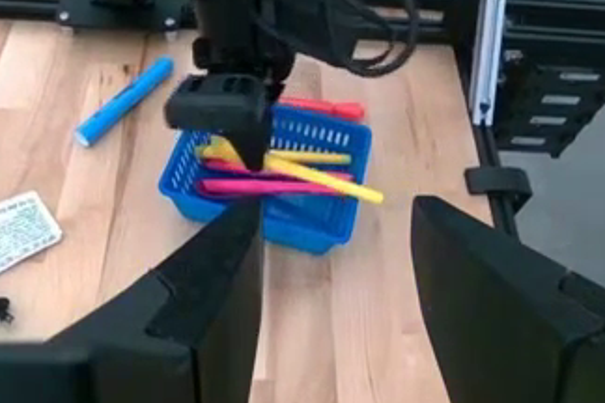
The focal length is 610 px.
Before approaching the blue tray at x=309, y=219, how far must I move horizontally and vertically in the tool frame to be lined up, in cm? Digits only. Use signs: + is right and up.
(0.7, -19.5)
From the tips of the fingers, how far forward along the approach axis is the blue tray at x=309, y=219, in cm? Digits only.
35.5
